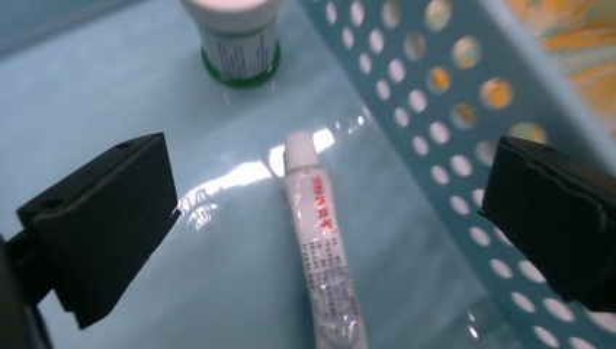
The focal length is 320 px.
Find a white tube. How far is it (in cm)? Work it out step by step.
Position in the image: (324, 247)
Edge pixels: (300, 246), (340, 238)
Apparent size = √((340 − 300)² + (246 − 238)²) = 41 px
Real size ≈ 1.6 cm
Distance from the camera = focal length × real size / apparent size = 320 × 1.6 / 41 = 12.5 cm
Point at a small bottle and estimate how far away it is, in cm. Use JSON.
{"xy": [236, 35], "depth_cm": 12.0}
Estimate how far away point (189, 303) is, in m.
0.136
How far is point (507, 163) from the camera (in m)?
0.074
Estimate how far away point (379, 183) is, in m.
0.153
